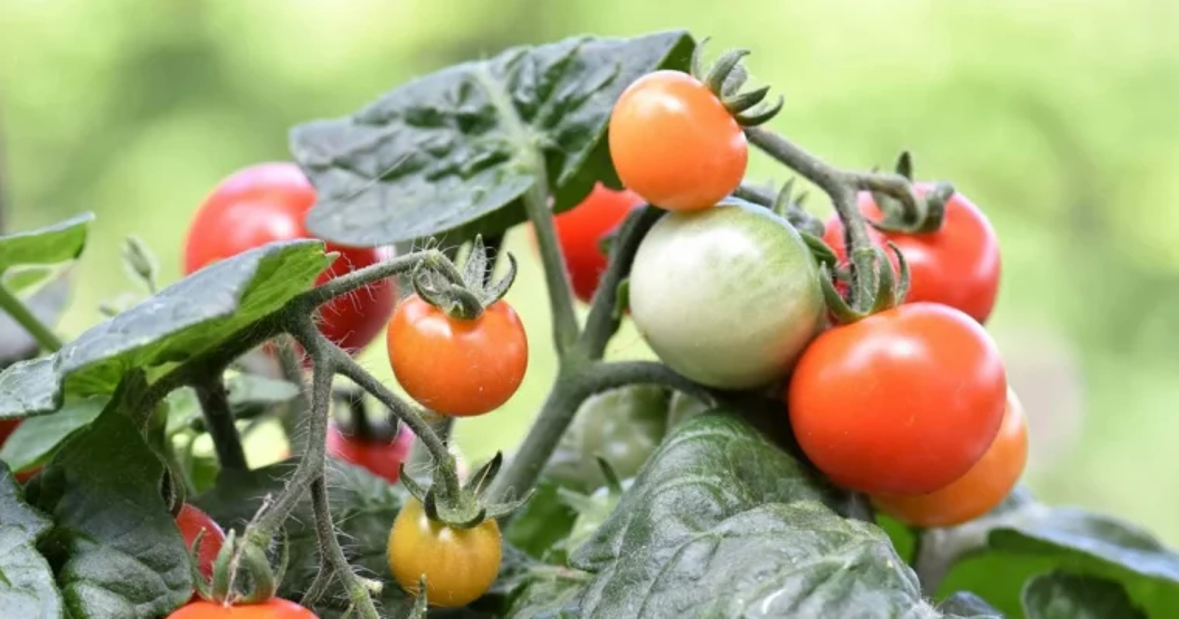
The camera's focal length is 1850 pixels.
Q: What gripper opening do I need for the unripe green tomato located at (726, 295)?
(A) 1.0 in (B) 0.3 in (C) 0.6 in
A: A
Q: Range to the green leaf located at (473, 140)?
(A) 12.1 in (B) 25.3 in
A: A
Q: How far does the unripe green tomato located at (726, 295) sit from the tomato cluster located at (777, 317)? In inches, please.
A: 0.3 in
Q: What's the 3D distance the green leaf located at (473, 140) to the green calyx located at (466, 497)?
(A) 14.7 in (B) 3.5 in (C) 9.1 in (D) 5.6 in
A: B
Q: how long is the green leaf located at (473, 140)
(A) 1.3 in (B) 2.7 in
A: B
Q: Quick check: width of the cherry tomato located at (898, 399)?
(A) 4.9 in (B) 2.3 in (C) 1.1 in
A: C
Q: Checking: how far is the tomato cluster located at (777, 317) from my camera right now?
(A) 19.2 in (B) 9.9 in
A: B
